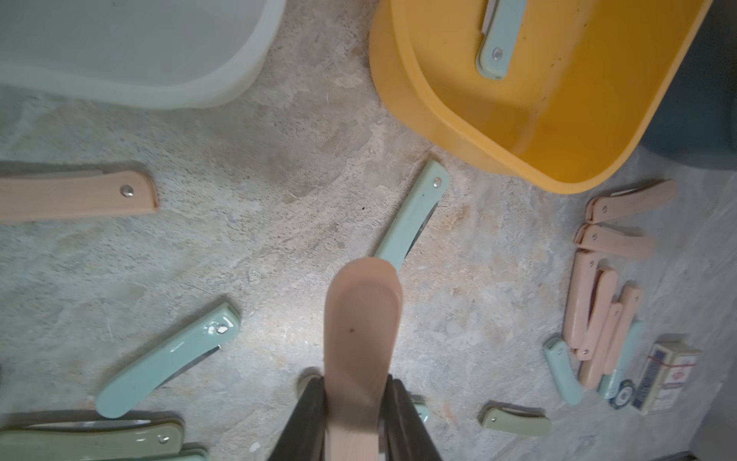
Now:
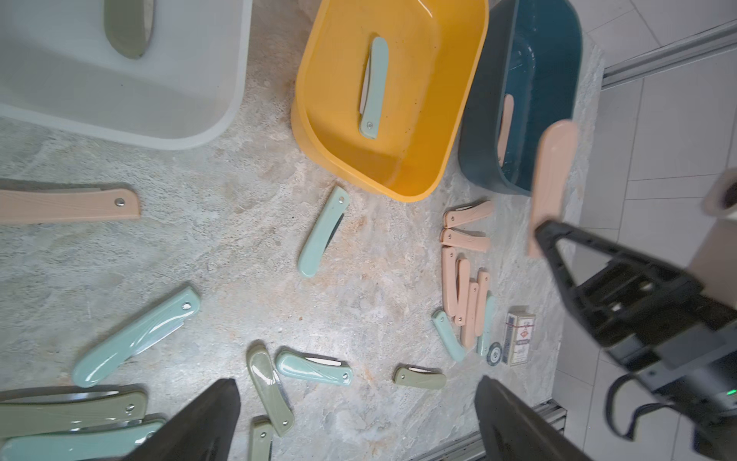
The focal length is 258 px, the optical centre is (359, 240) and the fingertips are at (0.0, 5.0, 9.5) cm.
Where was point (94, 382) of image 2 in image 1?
[124, 409]
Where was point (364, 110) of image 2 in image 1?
[490, 28]
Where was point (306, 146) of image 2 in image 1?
[395, 93]
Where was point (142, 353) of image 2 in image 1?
[176, 379]
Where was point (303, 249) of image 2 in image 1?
[376, 254]
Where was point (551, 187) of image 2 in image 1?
out of view
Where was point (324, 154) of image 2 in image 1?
[429, 104]
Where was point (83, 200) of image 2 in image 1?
[81, 189]
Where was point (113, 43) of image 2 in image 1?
out of view
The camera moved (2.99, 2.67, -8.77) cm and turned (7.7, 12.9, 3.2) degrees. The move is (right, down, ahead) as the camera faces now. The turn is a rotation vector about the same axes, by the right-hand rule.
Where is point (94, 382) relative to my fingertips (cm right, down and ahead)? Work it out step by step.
In image 1: (124, 409)
Lens distortion: small
With the camera's turn undone = (124, 409) rotated by (-7.7, -12.9, -3.2) degrees = (-45, 554)
Shift in y = 554 − 382 = 172 px
Pixels from centre = 554 − 240 = 314 px
Depth = (focal length × move down − pixels from centre × move ahead) ÷ shift = (258 × 2.67 − 314 × (-8.77)) ÷ 172 = (688.86 − (-2753.78)) ÷ 172 = 3442.64 ÷ 172 = 20.0 cm
Right of the camera ≈ -20.6 cm
Down from the camera ≈ 10.2 cm
Offset = (right, down, depth) − fingertips = (-20.6, 10.2, 20.0) − (0.0, 5.0, 9.5) = (-20.6, 5.2, 10.5) cm
If I closed now, would that point be between the fingertips? no
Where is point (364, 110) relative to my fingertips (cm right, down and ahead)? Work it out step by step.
In image 1: (490, 28)
Lens distortion: small
With the camera's turn undone = (490, 28) rotated by (-7.7, -12.9, -3.2) degrees = (406, 89)
Shift in x = 406 − 364 = 42 px
Pixels from centre = 406 − 359 = 47 px
Depth = (focal length × move right − pixels from centre × move ahead) ÷ shift = (258 × 2.99 − 47 × (-8.77)) ÷ 42 = (771.42 − (-412.19)) ÷ 42 = 1183.61 ÷ 42 = 28.2 cm
Right of the camera ≈ 0.5 cm
Down from the camera ≈ -13.2 cm
Offset = (right, down, depth) − fingertips = (0.5, -13.2, 28.2) − (0.0, 5.0, 9.5) = (0.5, -18.2, 18.7) cm
If I closed now, would that point be between the fingertips? no
